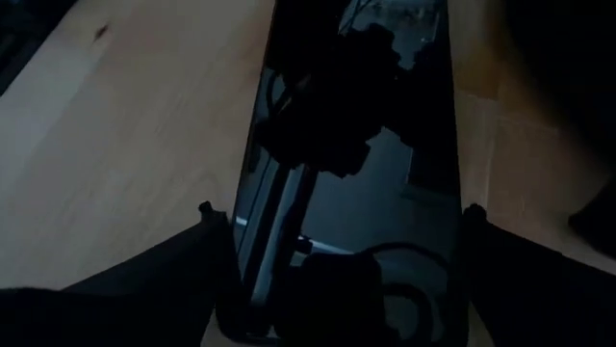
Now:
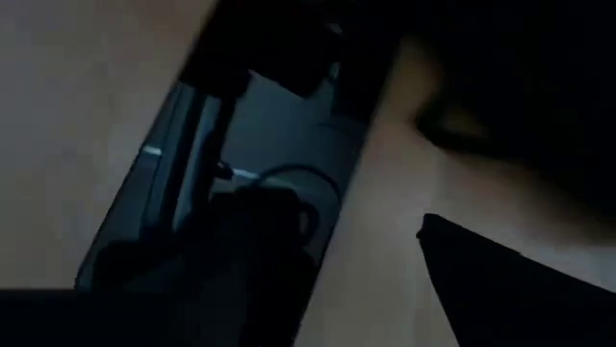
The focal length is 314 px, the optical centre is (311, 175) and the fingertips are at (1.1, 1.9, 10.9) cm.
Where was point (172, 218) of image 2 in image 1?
[253, 290]
